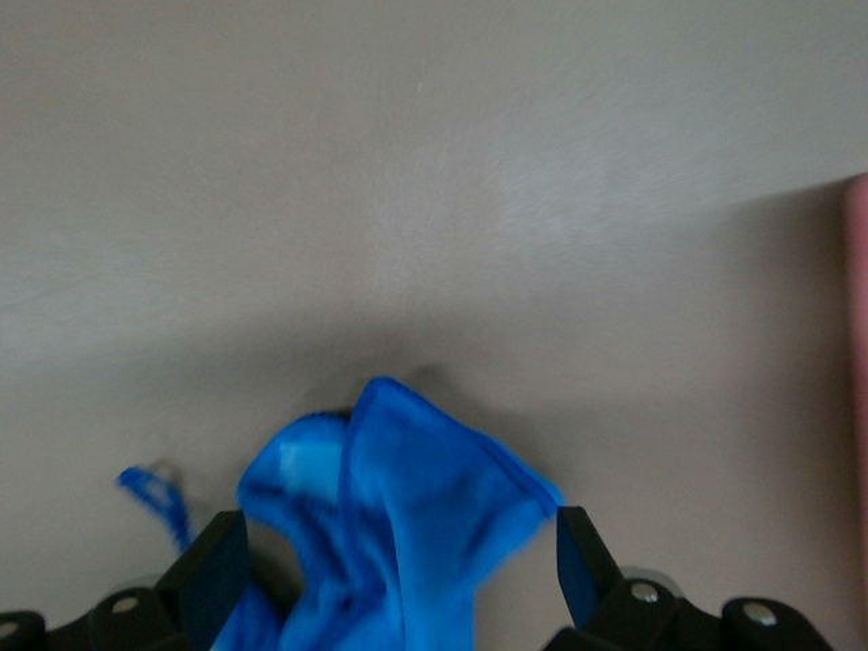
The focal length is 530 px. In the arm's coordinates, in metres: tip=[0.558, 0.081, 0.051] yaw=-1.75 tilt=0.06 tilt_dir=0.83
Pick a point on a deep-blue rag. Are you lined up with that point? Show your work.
Deep-blue rag: at (399, 505)
Going straight down, the gripper lands at: (412, 480)
Error right in the picture ≈ -0.004 m
Error up in the picture ≈ -0.009 m
Picture right, in the arm's axes = (cos(yaw), sin(yaw)) = (cos(-1.75), sin(-1.75)) = (-0.178, -0.984)
Picture up, in the arm's axes = (-sin(yaw), cos(yaw)) = (0.984, -0.178)
Move = error right * picture right + error up * picture up = -0.004 * (-0.178, -0.984) + (-0.009) * (0.984, -0.178) = (-0.008, 0.006) m
Target = tip + move = (0.558, 0.081) + (-0.008, 0.006) = (0.550, 0.087) m
Distance to move = sqrt((-0.008)^2 + 0.006^2) = 0.010 m
Lined up (within 0.02 m)? 0.010 < 0.02, so yes
